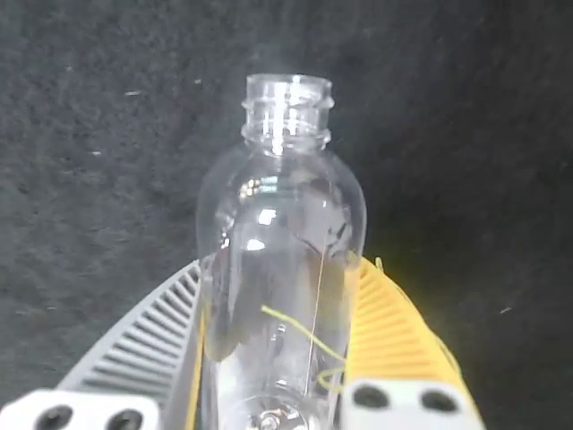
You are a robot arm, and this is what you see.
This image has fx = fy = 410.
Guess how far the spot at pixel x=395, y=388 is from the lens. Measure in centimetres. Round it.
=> Approximately 8 centimetres.
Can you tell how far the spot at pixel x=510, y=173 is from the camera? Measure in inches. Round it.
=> Around 5 inches.
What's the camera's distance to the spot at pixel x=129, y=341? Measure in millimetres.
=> The depth is 91 millimetres.
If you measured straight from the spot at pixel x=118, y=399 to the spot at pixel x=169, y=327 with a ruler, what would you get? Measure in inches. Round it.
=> Close to 1 inch.
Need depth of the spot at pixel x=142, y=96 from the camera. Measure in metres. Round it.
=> Around 0.11 metres.
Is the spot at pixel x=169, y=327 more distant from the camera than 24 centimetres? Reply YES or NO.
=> NO
